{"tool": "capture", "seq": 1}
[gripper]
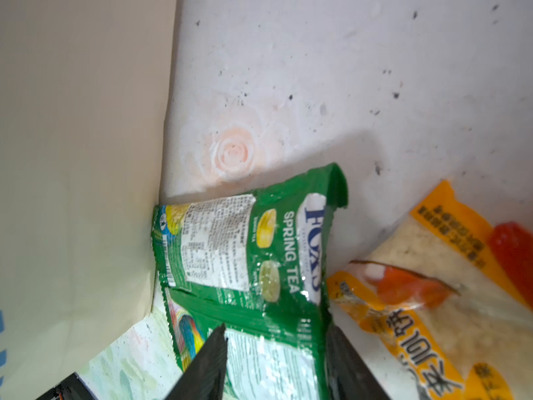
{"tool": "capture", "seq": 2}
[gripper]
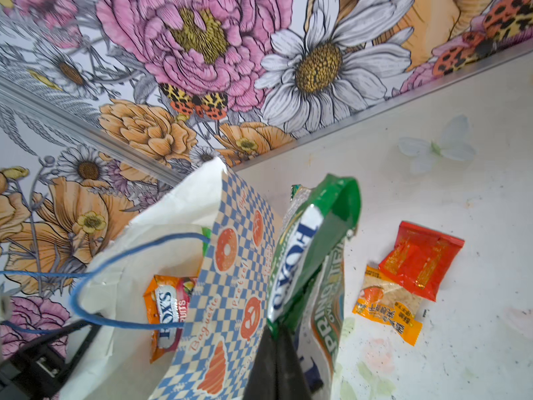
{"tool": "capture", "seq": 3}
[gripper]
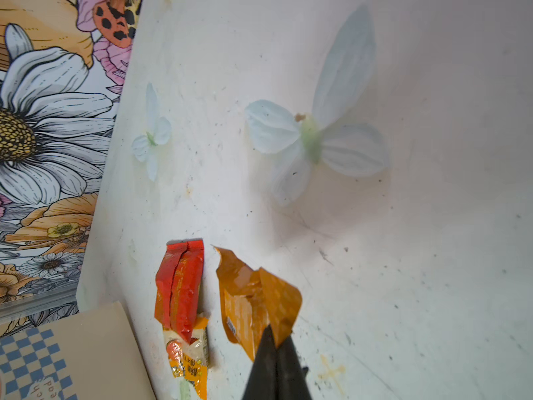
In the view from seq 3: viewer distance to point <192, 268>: 24.0 centimetres
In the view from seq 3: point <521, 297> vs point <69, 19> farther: point <69, 19>
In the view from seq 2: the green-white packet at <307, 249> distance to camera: 8.3 centimetres
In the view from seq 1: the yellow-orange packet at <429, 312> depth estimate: 9.0 centimetres
